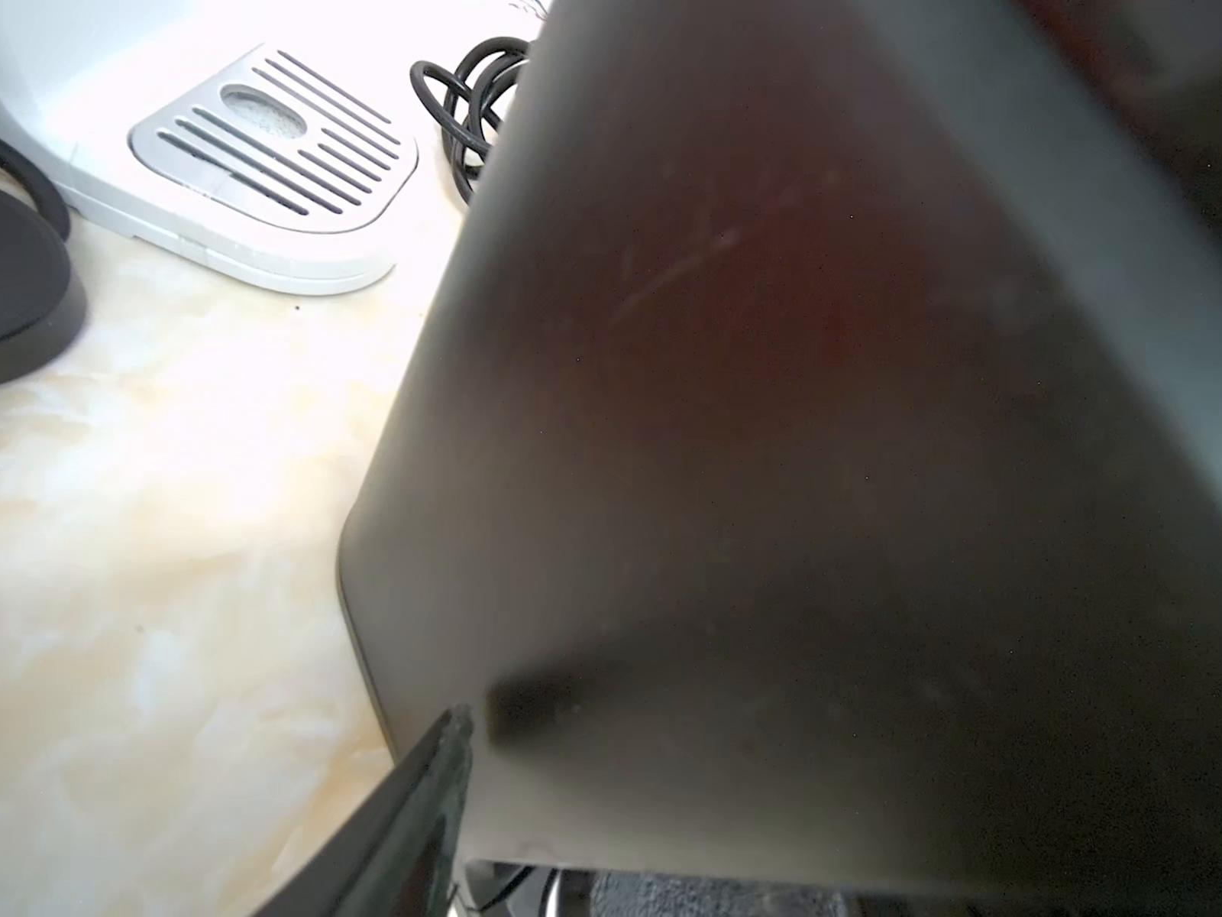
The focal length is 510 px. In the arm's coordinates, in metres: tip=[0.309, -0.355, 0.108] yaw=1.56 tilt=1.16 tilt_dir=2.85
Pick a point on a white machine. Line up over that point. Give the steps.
White machine: pixel (221, 125)
Going straight down, the gripper lands at: (484, 776)
Error right in the picture ~ -0.141 m
Error up in the picture ~ 0.182 m
Picture right, in the arm's axes = (cos(yaw), sin(yaw)) = (cos(1.56), sin(1.56)) = (0.011, 1.000)
Picture up, in the arm's axes = (-sin(yaw), cos(yaw)) = (-1.000, 0.011)
Move = error right * picture right + error up * picture up = -0.141 * (0.011, 1.000) + 0.182 * (-1.000, 0.011) = (-0.184, -0.139) m
Goal = tip + move = (0.309, -0.355) + (-0.184, -0.139) = (0.125, -0.494) m
Length of the move = sqrt((-0.184)**2 + (-0.139)**2) = 0.231 m
Lined up before moving (within 0.02 m)? 0.231 >= 0.02, so no
